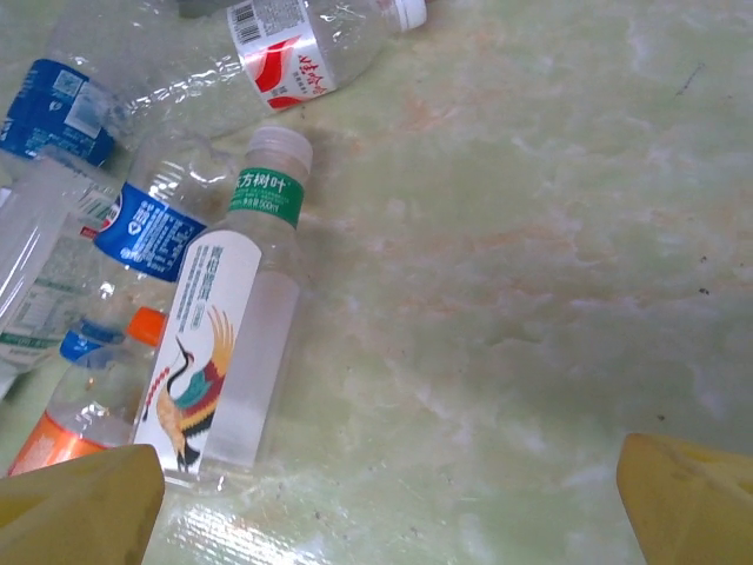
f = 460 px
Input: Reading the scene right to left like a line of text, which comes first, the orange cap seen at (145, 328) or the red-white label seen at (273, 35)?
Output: the red-white label
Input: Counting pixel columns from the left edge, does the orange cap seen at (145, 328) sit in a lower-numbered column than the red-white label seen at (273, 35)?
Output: yes
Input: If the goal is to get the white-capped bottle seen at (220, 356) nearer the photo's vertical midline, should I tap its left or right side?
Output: left
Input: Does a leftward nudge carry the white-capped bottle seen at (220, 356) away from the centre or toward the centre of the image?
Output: away from the centre
